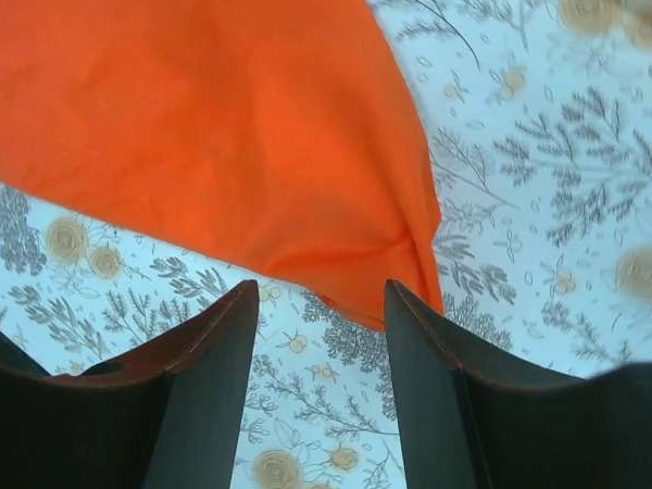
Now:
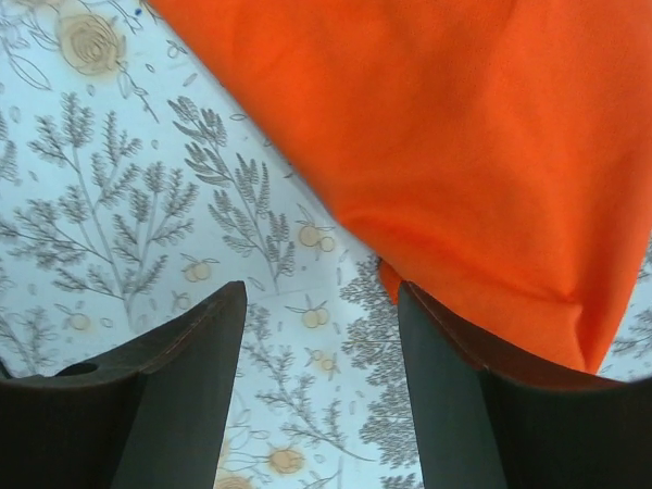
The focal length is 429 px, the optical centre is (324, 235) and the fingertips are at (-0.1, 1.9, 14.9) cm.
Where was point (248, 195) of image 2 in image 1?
[215, 290]
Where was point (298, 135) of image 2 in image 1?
[210, 241]
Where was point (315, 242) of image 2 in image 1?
[268, 296]
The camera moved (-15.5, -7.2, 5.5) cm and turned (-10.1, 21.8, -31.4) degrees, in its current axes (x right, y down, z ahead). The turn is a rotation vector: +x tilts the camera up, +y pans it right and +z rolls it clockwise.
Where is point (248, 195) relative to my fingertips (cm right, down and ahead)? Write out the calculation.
Match in image 1: (215, 290)
Lens distortion: small
Corrected for the turn = (215, 290) rotated by (10.1, -21.8, 31.4) degrees = (25, 91)
Shift in x = 25 - 248 = -223 px
Pixels from centre = 25 - 324 = -299 px
Depth = (focal length · move right - pixels from centre · move ahead) / shift = (429 · (-15.5) - (-299) · 5.5) / (-223) = (-6649.5 - (-1644.5)) / (-223) = -5005 / (-223) = 22.4 cm
Right of the camera = (x - centre x) · depth / focal length = (248 - 324) · 22.4 / 429 = -4.0 cm
Down from the camera = (y - centre y) · depth / focal length = (195 - 235) · 22.4 / 429 = -2.1 cm
From the fingertips = (right, down, depth) - fingertips = (-4.0, -2.1, 22.4) - (-0.1, 1.9, 14.9) = (-3.9, -4.0, 7.5) cm
Is that point where the fingertips would close? no
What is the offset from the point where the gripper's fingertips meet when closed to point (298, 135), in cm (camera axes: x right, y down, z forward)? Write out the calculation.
Match in image 1: (210, 241)
Lens distortion: small
Corrected for the turn = (210, 241) rotated by (10.1, -21.8, 31.4) degrees = (48, 36)
Shift in x = 48 - 298 = -250 px
Pixels from centre = 48 - 324 = -276 px
Depth = (focal length · move right - pixels from centre · move ahead) / shift = (429 · (-15.5) - (-276) · 5.5) / (-250) = (-6649.5 - (-1518)) / (-250) = -5131.5 / (-250) = 20.5 cm
Right of the camera = (x - centre x) · depth / focal length = (298 - 324) · 20.5 / 429 = -1.2 cm
Down from the camera = (y - centre y) · depth / focal length = (135 - 235) · 20.5 / 429 = -4.8 cm
From the fingertips = (right, down, depth) - fingertips = (-1.2, -4.8, 20.5) - (-0.1, 1.9, 14.9) = (-1.1, -6.7, 5.6) cm
Is that point where the fingertips would close? no
